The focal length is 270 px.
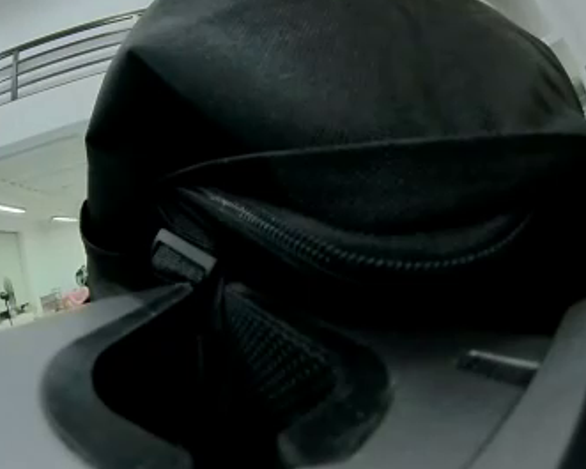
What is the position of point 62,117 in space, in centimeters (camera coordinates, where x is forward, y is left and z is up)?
(163.4, 203.2, 96.3)

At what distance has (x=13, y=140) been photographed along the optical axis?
1458 millimetres

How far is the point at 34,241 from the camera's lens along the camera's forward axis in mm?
3988

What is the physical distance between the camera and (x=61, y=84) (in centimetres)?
166.0

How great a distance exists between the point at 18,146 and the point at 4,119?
0.309 m

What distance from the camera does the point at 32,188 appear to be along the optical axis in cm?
291.5

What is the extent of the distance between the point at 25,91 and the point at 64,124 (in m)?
0.862

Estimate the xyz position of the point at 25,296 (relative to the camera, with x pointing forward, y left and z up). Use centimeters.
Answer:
(412.8, 554.4, -184.2)

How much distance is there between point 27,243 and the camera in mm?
3919

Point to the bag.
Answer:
(346, 130)

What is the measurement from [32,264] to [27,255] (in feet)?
0.757

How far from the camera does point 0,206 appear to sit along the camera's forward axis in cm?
252.9

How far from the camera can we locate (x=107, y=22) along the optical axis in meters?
1.824

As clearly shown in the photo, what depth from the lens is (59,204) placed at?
380.7 cm

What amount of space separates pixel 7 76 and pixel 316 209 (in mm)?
3634
